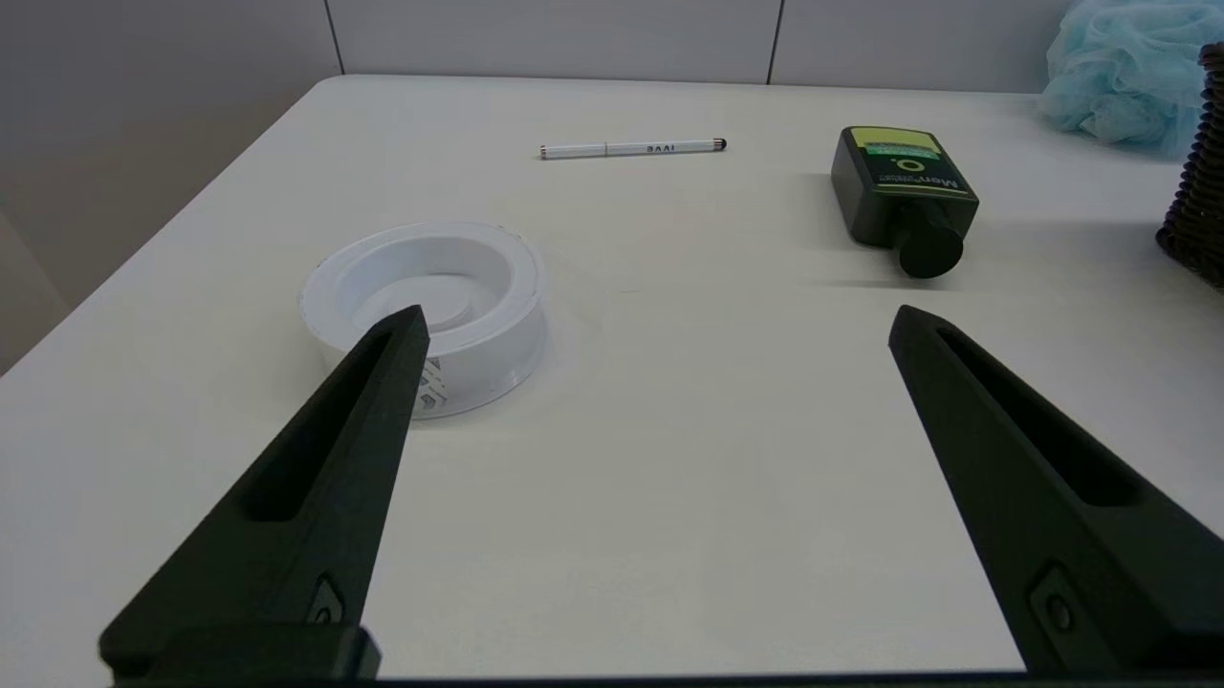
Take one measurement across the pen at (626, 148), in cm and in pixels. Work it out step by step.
Physical size ≈ 14.0 cm
Edges: (539, 152), (725, 144)
Size in pixels = sqrt((725 - 539)^2 + (152 - 144)^2) = 186 px
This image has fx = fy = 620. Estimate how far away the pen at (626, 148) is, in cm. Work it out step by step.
Depth = focal length * physical size / size in pixels = 620 * 14.0 / 186 = 46.7 cm
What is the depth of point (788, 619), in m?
0.20
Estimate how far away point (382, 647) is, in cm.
18.6
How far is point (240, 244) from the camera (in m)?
0.35
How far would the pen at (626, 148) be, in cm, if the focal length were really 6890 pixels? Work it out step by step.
Depth = focal length * physical size / size in pixels = 6890 * 14.0 / 186 = 518.6 cm
